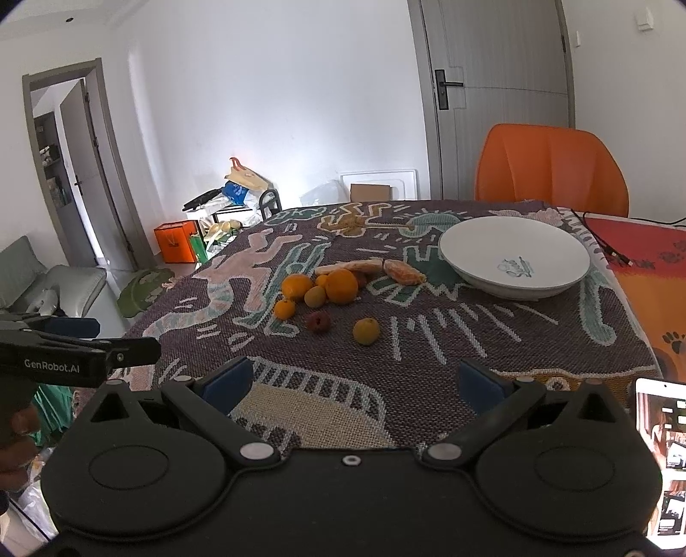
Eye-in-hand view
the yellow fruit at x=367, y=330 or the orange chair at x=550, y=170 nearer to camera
yellow fruit
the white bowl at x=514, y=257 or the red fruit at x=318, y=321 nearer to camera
red fruit
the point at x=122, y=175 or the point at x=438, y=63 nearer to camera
point at x=438, y=63
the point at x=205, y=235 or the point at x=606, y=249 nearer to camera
point at x=606, y=249
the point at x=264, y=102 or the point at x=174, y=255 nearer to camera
point at x=264, y=102
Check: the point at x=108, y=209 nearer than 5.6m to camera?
yes
